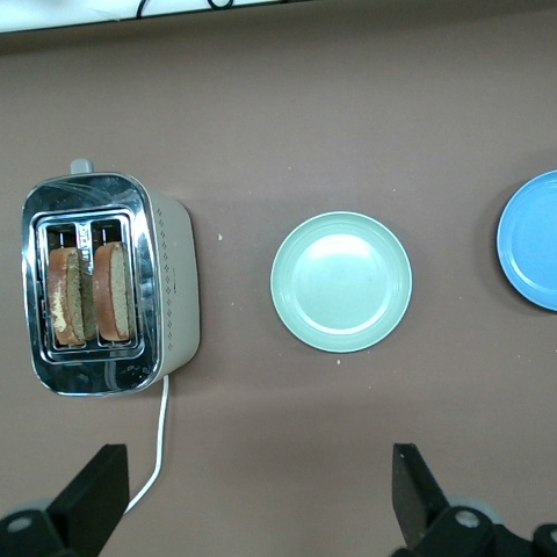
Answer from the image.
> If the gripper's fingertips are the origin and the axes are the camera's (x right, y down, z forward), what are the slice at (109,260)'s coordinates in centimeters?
(-17.5, -8.6, 29.5)
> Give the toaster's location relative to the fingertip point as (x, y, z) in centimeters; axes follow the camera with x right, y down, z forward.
(-21.4, -14.4, 32.7)
